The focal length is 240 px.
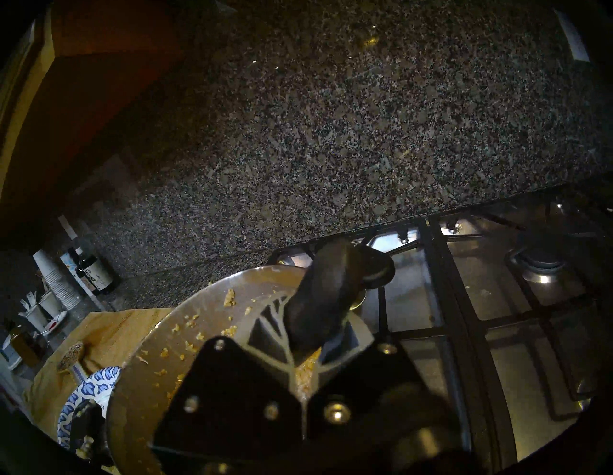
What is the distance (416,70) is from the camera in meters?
0.338

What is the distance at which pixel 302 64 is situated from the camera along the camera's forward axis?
0.371 m

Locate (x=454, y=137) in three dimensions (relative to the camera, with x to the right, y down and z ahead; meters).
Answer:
(0.267, -0.173, 0.375)

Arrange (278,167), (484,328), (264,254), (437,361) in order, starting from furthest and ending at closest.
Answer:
(264,254), (278,167), (437,361), (484,328)

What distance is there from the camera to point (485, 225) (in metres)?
0.318

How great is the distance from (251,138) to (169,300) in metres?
0.443

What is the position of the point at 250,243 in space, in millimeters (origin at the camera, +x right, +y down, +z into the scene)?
(-135, 21, 604)

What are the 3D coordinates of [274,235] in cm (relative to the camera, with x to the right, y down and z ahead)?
(-7.0, 0.0, 57.2)

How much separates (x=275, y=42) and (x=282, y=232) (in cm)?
38.5

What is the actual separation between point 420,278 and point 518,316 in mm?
120

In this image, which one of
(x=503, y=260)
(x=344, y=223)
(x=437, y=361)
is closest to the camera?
(x=437, y=361)

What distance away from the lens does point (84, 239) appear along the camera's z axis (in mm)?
785

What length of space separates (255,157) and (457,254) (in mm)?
406

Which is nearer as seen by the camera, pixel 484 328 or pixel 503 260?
pixel 484 328

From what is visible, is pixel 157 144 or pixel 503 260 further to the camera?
pixel 157 144

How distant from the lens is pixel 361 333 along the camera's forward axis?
0.278 ft

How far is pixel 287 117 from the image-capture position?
42.4cm

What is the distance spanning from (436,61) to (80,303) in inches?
55.68

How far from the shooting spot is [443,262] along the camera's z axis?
289 millimetres

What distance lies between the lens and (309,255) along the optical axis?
0.436 meters

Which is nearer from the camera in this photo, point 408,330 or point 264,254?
point 408,330

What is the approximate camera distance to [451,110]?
35.5cm

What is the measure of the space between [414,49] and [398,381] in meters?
0.454
